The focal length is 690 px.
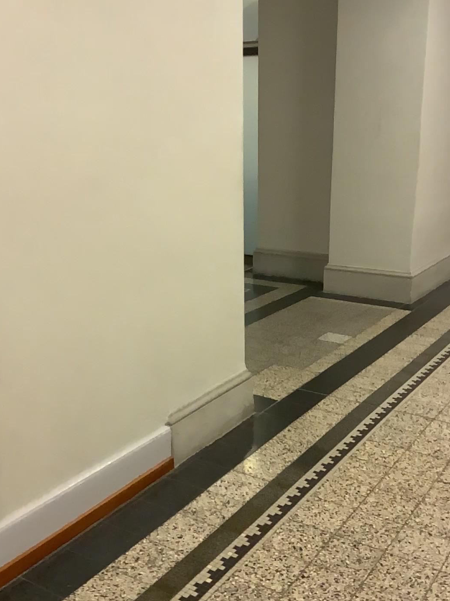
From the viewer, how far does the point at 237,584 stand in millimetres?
2315

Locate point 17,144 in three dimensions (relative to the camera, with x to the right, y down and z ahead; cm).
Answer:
(-66, -50, 223)

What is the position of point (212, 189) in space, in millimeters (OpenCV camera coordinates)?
(-59, -513, 3209)

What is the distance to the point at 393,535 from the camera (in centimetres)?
255

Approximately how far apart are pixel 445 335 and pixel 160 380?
254 cm

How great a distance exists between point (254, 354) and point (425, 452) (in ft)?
5.03

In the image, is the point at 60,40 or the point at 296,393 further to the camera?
the point at 296,393

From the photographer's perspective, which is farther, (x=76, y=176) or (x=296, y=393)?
(x=296, y=393)

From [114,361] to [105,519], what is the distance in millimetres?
622

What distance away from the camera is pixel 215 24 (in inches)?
120

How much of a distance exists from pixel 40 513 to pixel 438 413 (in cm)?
213

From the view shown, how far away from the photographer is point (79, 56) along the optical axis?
2394 mm

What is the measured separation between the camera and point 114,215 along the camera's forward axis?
2.65 meters

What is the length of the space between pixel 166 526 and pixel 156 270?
3.41 ft

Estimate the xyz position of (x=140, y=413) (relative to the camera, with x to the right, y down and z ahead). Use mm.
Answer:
(-360, 482, 2942)

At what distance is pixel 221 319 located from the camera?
3.44 m

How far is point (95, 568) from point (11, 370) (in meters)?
0.76

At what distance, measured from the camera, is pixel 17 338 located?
7.65ft

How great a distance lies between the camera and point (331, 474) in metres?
3.02

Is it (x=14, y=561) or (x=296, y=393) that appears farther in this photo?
(x=296, y=393)

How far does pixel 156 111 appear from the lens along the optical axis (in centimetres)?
277
